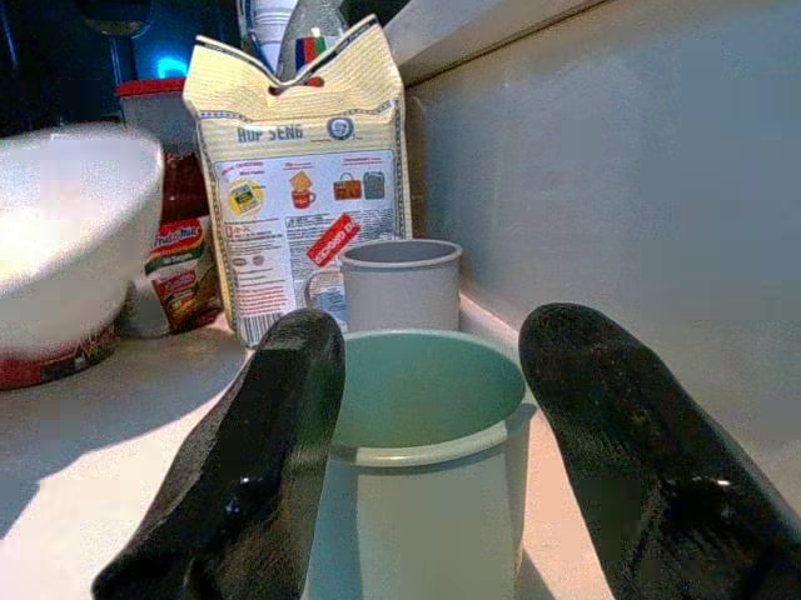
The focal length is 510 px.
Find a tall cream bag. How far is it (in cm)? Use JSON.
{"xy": [304, 153], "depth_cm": 36.0}
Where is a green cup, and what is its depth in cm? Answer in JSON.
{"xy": [423, 499], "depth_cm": 12.1}
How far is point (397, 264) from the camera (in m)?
0.318
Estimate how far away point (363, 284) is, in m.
0.333
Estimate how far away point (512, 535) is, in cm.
14.1
